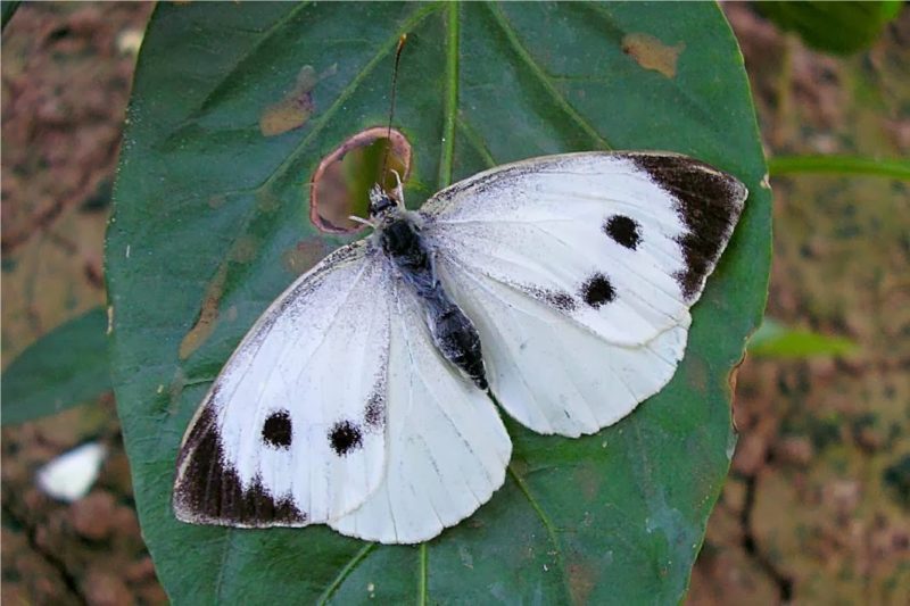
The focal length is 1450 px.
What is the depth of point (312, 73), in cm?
14.0
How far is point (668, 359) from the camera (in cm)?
13.3
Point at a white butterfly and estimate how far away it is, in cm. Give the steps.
Pixel: (456, 339)
Endpoints: (174, 507), (738, 184)
Size in pixels = √((738 - 174)² + (507 - 184)²) = 650 px
Physical size ≈ 6.0 cm
Depth = focal length · physical size / size in pixels = 1450 · 6.0 / 650 = 13.4 cm
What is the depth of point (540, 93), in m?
0.14
